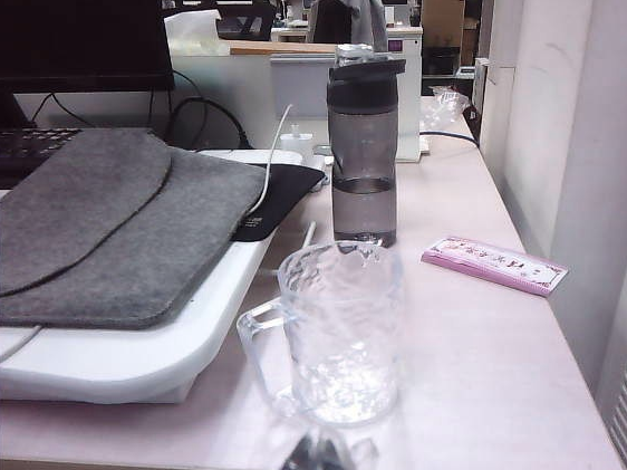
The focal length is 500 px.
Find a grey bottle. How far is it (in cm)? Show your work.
Location: (365, 146)
Edges: (331, 150), (394, 153)
Size in the image = √((394 - 331)² + (153 - 150)²) = 63 px
Physical size ≈ 6.4 cm
Distance = focal length × physical size / size in the image = 500 × 6.4 / 63 = 50.8 cm
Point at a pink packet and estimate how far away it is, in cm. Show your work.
Location: (495, 266)
Edges: (432, 245), (559, 283)
Size in the image = √((559 - 432)² + (283 - 245)²) = 133 px
Physical size ≈ 13.2 cm
Distance = focal length × physical size / size in the image = 500 × 13.2 / 133 = 49.6 cm
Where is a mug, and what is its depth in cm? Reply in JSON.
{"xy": [335, 334], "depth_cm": 29.7}
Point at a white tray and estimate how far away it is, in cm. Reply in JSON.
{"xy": [129, 364], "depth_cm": 29.6}
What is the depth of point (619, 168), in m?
0.501
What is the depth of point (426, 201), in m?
0.671
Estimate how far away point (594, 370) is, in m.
0.597
